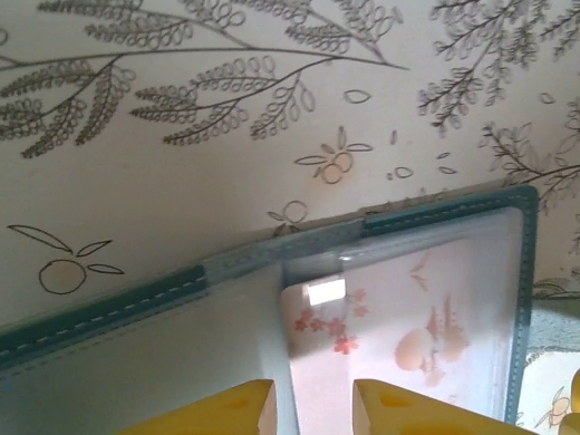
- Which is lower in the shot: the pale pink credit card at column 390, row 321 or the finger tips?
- The finger tips.
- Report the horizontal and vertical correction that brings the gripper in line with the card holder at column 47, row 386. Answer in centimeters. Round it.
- 6 centimetres left, 0 centimetres up.
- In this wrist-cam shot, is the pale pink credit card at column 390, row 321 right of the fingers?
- Yes.
